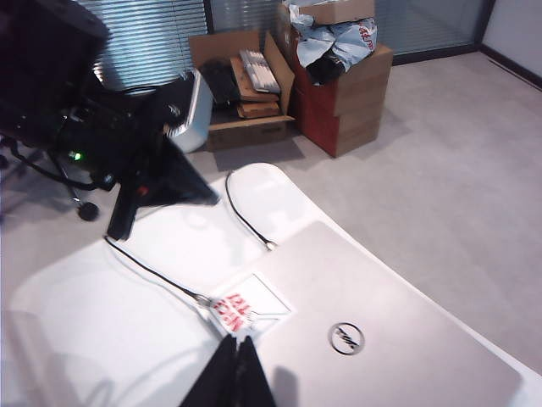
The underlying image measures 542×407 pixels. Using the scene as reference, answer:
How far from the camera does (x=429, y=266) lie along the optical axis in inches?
54.67

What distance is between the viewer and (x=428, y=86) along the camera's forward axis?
2.35m

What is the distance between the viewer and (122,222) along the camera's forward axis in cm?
32.1

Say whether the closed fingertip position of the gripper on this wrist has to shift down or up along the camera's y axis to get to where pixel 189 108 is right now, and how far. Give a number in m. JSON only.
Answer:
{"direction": "up", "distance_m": 0.107}

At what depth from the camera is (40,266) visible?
1.37 m

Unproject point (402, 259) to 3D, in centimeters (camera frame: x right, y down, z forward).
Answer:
(46.4, 21.1, 141.3)

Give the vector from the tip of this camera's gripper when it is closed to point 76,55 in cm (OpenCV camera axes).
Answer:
(-13.6, -14.4, 18.6)

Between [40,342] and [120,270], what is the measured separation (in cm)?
13.0

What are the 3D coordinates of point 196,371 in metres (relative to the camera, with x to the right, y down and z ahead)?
(-0.093, 0.198, 0.453)

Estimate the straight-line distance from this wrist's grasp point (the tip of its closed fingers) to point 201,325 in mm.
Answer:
426

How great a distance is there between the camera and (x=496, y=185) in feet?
5.57

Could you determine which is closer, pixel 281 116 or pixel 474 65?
pixel 281 116

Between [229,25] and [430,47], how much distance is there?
1.39m

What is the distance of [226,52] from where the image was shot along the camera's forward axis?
7.220 ft

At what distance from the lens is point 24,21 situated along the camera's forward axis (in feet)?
0.83

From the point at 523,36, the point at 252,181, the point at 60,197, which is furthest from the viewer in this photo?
the point at 523,36

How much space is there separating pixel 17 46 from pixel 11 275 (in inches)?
53.86

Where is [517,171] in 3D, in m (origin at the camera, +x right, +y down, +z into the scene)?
(1.097, -0.138, 1.756)

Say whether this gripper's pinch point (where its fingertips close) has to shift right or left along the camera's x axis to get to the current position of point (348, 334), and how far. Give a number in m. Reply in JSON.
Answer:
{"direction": "right", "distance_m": 0.096}

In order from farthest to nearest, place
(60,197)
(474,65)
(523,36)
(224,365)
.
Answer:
(474,65) > (523,36) > (60,197) > (224,365)

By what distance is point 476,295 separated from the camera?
130.0 centimetres

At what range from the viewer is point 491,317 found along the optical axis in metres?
1.24

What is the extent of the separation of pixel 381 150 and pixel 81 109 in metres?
1.73

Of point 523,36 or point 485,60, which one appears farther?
point 485,60

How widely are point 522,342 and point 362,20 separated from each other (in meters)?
1.27

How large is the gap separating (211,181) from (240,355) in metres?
1.68

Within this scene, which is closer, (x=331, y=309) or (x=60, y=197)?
(x=331, y=309)
